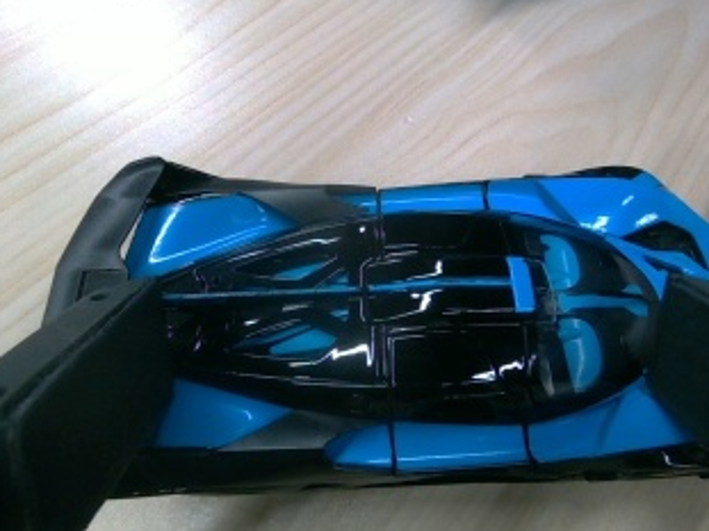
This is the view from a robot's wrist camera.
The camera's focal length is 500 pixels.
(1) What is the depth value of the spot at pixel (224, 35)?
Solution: Maybe 7.0 in.
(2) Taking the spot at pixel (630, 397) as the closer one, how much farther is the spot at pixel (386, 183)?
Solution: Something like 2.4 in.
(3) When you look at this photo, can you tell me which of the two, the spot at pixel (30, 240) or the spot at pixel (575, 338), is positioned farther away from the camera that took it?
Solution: My answer is the spot at pixel (30, 240).
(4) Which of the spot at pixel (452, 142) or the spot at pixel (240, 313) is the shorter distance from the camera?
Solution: Looks like the spot at pixel (240, 313).
